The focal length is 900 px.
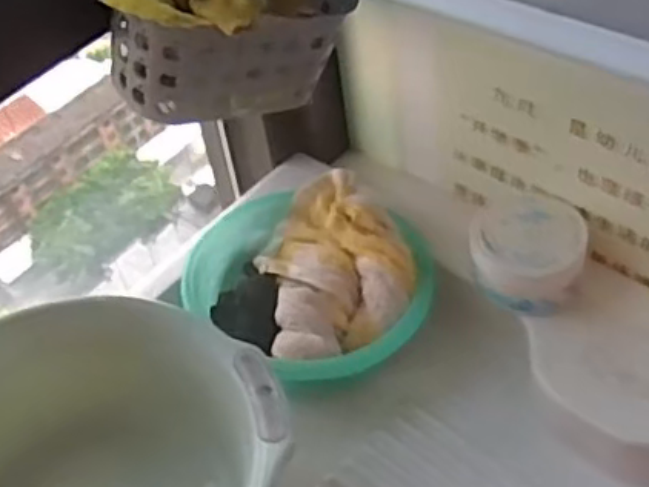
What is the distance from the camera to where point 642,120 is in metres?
0.696

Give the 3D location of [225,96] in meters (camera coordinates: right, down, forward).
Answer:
(-0.079, -0.117, 0.706)

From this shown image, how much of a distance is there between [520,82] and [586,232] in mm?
139

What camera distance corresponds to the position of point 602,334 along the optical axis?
78.1cm

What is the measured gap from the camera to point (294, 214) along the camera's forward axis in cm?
88.0

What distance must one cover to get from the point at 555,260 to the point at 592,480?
6.96 inches

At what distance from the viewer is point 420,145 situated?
902 millimetres

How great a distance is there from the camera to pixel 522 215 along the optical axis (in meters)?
0.769

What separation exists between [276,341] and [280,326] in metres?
0.016

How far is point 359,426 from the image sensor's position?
799 mm

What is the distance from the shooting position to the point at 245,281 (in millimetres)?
862

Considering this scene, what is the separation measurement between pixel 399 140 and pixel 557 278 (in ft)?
0.787

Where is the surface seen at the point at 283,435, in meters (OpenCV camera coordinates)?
(-0.030, 0.136, 0.645)

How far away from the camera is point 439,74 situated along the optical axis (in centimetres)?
80.8

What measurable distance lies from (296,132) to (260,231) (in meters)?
0.113

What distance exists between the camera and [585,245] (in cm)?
77.0

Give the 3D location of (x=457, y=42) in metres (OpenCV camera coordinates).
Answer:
(0.112, -0.171, 0.763)

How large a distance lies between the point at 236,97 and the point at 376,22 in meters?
0.187
